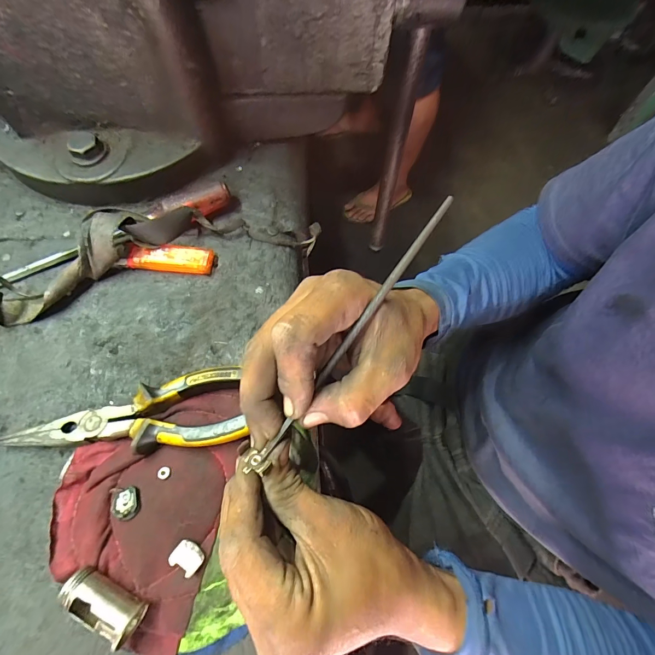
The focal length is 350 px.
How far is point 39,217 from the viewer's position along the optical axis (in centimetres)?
32.3

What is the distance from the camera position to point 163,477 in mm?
232

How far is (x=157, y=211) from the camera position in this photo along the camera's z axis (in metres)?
0.300

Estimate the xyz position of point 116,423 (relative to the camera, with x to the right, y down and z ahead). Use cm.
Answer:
(-14.6, 6.7, 24.3)

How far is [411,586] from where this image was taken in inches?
7.73

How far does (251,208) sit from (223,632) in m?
0.322

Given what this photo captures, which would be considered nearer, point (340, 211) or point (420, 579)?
point (420, 579)

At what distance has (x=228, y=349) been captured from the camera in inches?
11.06

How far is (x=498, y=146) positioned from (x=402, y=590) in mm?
1896

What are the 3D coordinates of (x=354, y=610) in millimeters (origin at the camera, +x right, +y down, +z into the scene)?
(13, 140, 173)

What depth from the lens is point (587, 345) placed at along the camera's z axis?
26.5 centimetres

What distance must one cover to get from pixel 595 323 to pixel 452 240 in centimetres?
108.8

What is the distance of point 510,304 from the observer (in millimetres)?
324

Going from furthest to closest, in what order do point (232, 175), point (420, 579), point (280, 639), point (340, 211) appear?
point (340, 211) → point (232, 175) → point (420, 579) → point (280, 639)

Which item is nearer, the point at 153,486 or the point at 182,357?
the point at 153,486

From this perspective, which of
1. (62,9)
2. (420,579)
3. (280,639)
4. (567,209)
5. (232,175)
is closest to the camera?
(280,639)

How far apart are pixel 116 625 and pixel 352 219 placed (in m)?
1.377

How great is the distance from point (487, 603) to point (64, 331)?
0.358m

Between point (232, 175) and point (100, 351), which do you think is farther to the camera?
point (232, 175)

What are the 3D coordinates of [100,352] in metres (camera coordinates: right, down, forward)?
(-0.181, 0.020, 0.279)

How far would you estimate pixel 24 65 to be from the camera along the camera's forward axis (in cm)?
25.7

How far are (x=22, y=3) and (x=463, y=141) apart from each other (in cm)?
166.7

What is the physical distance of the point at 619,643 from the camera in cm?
23.2
